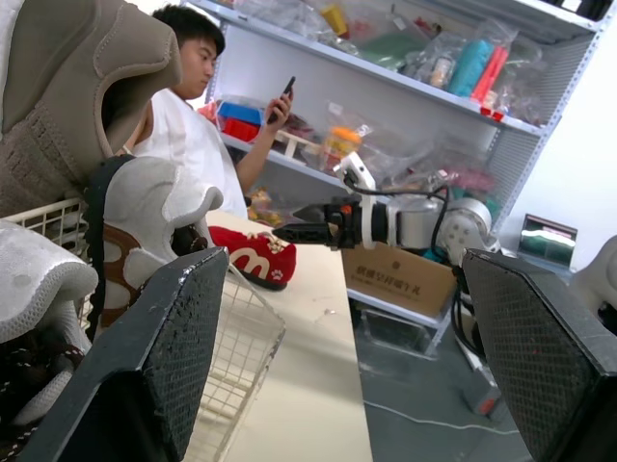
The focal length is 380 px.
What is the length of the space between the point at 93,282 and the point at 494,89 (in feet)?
5.363

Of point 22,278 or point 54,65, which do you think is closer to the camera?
point 22,278

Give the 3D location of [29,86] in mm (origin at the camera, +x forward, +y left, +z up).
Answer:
(194, 145, 76)

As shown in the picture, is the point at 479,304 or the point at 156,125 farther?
the point at 156,125

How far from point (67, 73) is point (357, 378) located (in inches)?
16.06

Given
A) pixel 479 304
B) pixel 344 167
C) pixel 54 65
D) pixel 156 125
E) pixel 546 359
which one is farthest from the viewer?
pixel 156 125

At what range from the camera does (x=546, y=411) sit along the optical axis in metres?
0.068

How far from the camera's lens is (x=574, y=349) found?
2.43 inches

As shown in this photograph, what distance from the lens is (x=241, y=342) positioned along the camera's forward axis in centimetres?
43.8

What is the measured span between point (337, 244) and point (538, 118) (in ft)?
4.418

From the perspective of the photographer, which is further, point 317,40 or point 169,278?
point 317,40

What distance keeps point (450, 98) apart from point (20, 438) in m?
1.510

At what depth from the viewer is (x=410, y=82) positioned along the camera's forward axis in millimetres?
1388

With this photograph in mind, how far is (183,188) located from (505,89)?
62.08 inches

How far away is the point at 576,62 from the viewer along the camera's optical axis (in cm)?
134.9

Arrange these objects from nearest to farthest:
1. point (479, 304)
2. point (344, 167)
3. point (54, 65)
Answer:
point (479, 304) < point (54, 65) < point (344, 167)

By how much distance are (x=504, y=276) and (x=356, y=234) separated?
0.404 m

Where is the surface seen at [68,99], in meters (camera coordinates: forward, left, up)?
(0.197, 0.126, 0.070)

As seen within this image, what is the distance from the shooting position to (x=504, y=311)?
82 millimetres

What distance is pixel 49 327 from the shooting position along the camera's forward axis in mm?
137

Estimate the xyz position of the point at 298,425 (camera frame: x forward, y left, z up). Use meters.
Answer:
(0.361, 0.011, -0.186)

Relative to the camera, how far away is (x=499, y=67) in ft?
4.473

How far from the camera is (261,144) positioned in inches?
48.97
